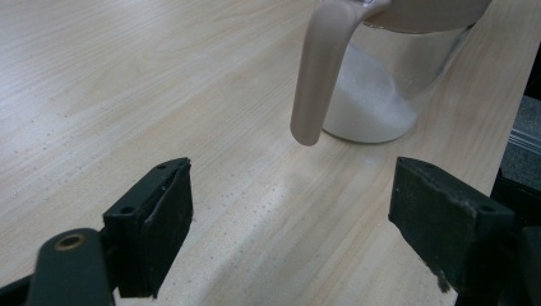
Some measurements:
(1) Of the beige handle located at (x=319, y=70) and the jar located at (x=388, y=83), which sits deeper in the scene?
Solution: jar
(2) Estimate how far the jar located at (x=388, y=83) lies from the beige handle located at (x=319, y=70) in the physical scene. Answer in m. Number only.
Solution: 0.056
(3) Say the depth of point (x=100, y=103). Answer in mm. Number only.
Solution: 195
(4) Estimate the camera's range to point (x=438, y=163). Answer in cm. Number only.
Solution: 17.1
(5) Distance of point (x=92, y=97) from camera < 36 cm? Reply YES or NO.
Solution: YES
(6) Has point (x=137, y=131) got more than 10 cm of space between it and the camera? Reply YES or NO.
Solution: YES
